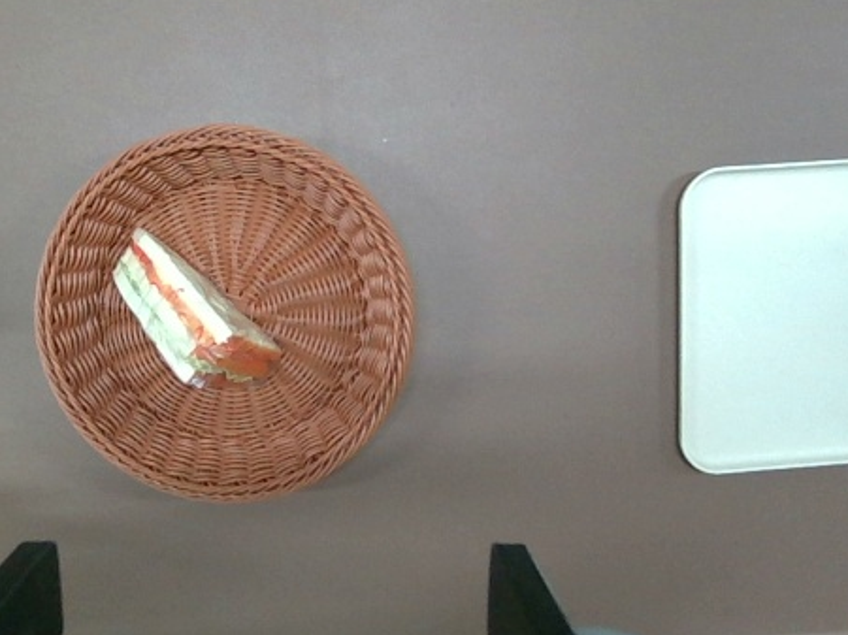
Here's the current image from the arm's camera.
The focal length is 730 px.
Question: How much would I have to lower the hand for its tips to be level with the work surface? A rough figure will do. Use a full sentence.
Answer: The tool tip's height over the work surface is 46 centimetres.

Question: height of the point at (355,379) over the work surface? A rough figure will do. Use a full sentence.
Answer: The point at (355,379) is 2 centimetres above the work surface.

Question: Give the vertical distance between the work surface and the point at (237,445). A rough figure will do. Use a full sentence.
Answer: The point at (237,445) is 2 centimetres above the work surface.

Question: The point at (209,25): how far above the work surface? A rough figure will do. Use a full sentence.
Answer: The point at (209,25) is 0 centimetres above the work surface.

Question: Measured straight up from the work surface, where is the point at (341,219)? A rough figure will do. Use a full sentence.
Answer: The point at (341,219) is 3 centimetres above the work surface.

